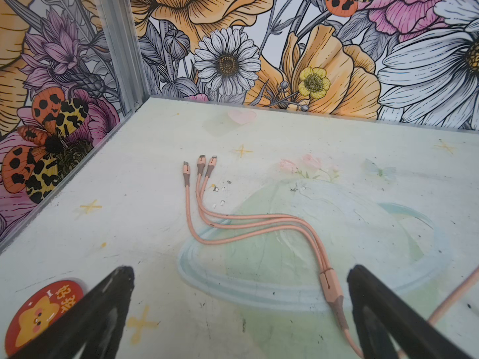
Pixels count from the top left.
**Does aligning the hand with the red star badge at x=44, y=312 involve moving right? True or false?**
False.

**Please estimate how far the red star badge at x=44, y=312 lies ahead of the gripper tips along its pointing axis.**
1.7 inches.

